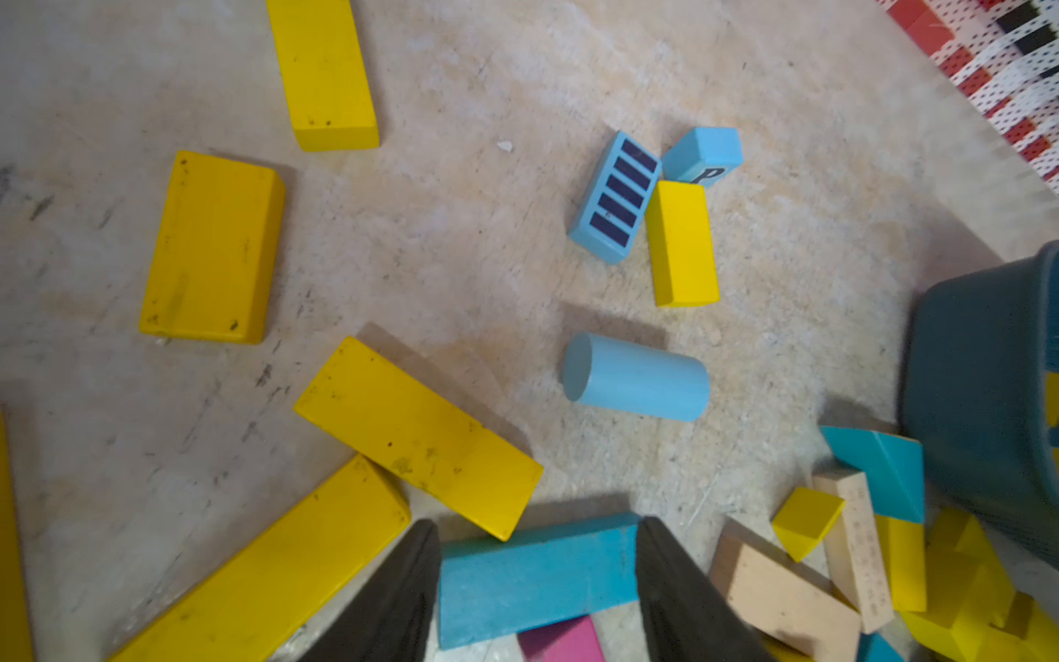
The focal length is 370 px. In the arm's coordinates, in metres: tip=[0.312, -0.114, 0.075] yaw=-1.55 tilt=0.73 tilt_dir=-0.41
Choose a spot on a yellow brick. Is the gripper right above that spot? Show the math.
Yellow brick: at (362, 398)
Spot straight below the gripper: (488, 492)
Offset right in the image ≈ -0.046 m
Offset up in the image ≈ 0.033 m
Image right, in the arm's axes = (cos(yaw), sin(yaw)) = (cos(-1.55), sin(-1.55)) = (0.021, -1.000)
Image up, in the arm's axes = (-sin(yaw), cos(yaw)) = (1.000, 0.021)
Move = offset right * image right + offset up * image up = -0.046 * (0.021, -1.000) + 0.033 * (1.000, 0.021) = (0.032, 0.047) m
Goal = tip + move = (0.312, -0.114) + (0.032, 0.047) = (0.344, -0.067) m
Length of the move = sqrt(0.032^2 + 0.047^2) = 0.057 m
Lined up (within 0.02 m)? 0.057 >= 0.02, so no
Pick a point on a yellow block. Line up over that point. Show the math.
Yellow block: at (218, 235)
Spot straight below the gripper: (488, 492)
Offset right in the image ≈ -0.095 m
Offset up in the image ≈ 0.084 m
Image right, in the arm's axes = (cos(yaw), sin(yaw)) = (cos(-1.55), sin(-1.55)) = (0.021, -1.000)
Image up, in the arm's axes = (-sin(yaw), cos(yaw)) = (1.000, 0.021)
Move = offset right * image right + offset up * image up = -0.095 * (0.021, -1.000) + 0.084 * (1.000, 0.021) = (0.082, 0.097) m
Goal = tip + move = (0.312, -0.114) + (0.082, 0.097) = (0.394, -0.017) m
Length of the move = sqrt(0.082^2 + 0.097^2) = 0.127 m
Already lined up (within 0.02 m)? 0.127 >= 0.02, so no
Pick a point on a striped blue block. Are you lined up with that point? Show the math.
Striped blue block: at (608, 222)
Spot straight below the gripper: (488, 492)
Offset right in the image ≈ 0.055 m
Offset up in the image ≈ 0.111 m
Image right, in the arm's axes = (cos(yaw), sin(yaw)) = (cos(-1.55), sin(-1.55)) = (0.021, -1.000)
Image up, in the arm's axes = (-sin(yaw), cos(yaw)) = (1.000, 0.021)
Move = offset right * image right + offset up * image up = 0.055 * (0.021, -1.000) + 0.111 * (1.000, 0.021) = (0.112, -0.053) m
Goal = tip + move = (0.312, -0.114) + (0.112, -0.053) = (0.424, -0.167) m
Length of the move = sqrt(0.112^2 + (-0.053)^2) = 0.124 m
Lined up (within 0.02 m)? 0.124 >= 0.02, so no
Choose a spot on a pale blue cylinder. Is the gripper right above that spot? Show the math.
Pale blue cylinder: at (619, 375)
Spot straight below the gripper: (488, 492)
Offset right in the image ≈ 0.050 m
Offset up in the image ≈ 0.042 m
Image right, in the arm's axes = (cos(yaw), sin(yaw)) = (cos(-1.55), sin(-1.55)) = (0.021, -1.000)
Image up, in the arm's axes = (-sin(yaw), cos(yaw)) = (1.000, 0.021)
Move = offset right * image right + offset up * image up = 0.050 * (0.021, -1.000) + 0.042 * (1.000, 0.021) = (0.043, -0.049) m
Goal = tip + move = (0.312, -0.114) + (0.043, -0.049) = (0.355, -0.163) m
Length of the move = sqrt(0.043^2 + (-0.049)^2) = 0.065 m
Lined up (within 0.02 m)? 0.065 >= 0.02, so no
